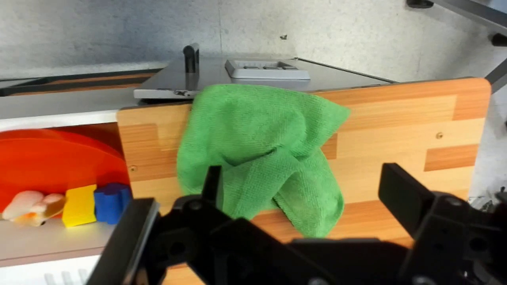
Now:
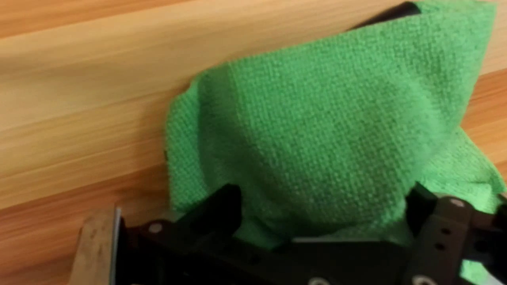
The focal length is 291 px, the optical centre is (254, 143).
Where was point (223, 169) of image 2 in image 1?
moved
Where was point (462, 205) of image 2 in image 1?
on the gripper
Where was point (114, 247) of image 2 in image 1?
on the gripper
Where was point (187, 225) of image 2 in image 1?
on the gripper
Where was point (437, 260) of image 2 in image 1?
on the gripper
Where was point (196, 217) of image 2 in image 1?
on the gripper
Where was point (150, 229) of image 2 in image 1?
on the gripper
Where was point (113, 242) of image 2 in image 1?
on the gripper
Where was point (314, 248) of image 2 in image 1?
on the gripper
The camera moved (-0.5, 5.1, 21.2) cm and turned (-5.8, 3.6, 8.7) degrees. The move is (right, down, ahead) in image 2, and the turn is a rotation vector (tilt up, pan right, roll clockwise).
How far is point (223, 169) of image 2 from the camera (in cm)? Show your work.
Same point in image 1: it moved, so can't triangulate
Estimated depth ≈ 13.0 cm
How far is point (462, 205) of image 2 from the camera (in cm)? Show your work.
Same point in image 1: it moves with the camera, so can't triangulate
Estimated depth ≈ 11.3 cm
